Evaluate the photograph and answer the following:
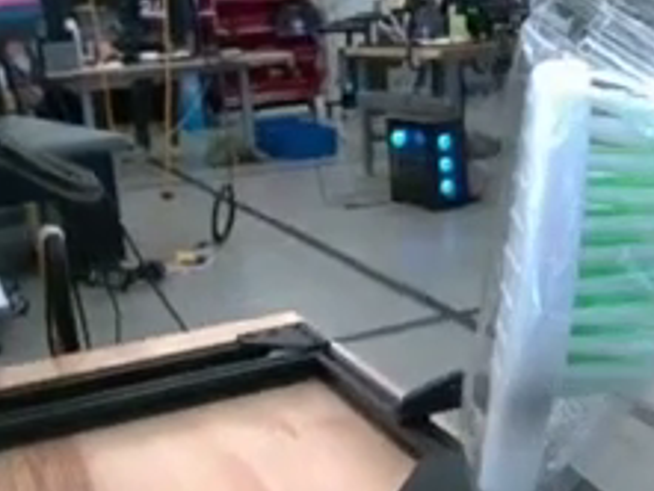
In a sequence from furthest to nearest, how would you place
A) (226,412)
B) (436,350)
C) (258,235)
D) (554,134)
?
1. (258,235)
2. (436,350)
3. (226,412)
4. (554,134)

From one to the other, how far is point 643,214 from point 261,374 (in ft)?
2.229

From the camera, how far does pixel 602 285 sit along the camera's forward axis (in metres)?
0.084

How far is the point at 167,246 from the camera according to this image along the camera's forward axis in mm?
4751

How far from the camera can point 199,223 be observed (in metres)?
5.179

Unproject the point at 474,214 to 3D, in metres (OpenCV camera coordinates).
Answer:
(0.784, -0.156, 5.025)

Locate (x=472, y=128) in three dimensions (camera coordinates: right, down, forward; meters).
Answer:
(0.894, -0.701, 5.876)

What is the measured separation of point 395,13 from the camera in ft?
20.244

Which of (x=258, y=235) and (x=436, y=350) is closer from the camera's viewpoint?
(x=436, y=350)

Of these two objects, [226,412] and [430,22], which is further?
[430,22]

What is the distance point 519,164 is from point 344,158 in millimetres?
6613

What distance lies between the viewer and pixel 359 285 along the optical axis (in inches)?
157.94

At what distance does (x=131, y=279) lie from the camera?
4.178 meters

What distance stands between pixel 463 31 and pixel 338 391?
549.3cm

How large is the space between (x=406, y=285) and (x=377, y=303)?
24.5cm

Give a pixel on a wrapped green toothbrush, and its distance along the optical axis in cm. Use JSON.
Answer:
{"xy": [596, 181], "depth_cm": 8.2}

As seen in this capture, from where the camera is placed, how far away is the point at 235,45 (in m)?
6.190

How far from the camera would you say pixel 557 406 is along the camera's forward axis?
85 millimetres
